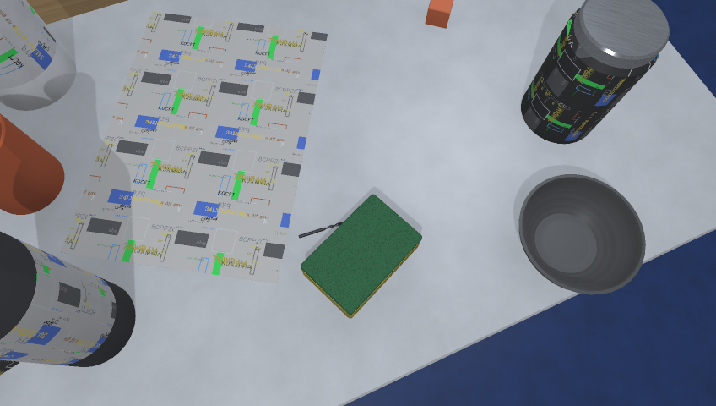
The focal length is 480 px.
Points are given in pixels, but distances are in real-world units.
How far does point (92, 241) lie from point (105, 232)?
0.046 feet

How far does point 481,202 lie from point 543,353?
924 millimetres

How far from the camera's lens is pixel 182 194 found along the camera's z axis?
48.2 cm

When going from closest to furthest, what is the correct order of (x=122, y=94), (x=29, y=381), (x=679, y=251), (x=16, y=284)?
1. (x=16, y=284)
2. (x=29, y=381)
3. (x=122, y=94)
4. (x=679, y=251)

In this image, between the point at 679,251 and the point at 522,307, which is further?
the point at 679,251

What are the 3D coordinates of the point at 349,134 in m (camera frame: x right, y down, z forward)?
(-0.009, -0.074, 0.512)

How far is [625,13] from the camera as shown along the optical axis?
39.7cm

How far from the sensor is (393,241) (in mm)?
438

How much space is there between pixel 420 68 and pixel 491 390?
0.950 meters

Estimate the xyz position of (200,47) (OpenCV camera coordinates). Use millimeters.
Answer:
(-180, -178, 548)

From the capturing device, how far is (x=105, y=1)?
0.899 m

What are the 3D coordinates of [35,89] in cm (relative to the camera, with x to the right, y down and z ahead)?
(-33.1, -11.7, 49.1)

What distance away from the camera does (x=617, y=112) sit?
0.529m

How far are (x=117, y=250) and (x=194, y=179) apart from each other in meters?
0.099

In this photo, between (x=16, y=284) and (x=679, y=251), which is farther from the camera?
(x=679, y=251)

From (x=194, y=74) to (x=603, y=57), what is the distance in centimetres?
41.0

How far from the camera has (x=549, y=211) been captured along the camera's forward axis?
47.7cm

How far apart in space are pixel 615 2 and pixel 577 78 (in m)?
0.066

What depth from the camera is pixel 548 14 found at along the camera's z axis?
22.73 inches

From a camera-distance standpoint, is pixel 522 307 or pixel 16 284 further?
pixel 522 307

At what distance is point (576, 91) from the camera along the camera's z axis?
430mm

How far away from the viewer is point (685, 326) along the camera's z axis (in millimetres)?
1278

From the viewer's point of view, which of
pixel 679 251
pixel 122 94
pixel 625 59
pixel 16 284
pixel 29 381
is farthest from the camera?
pixel 679 251
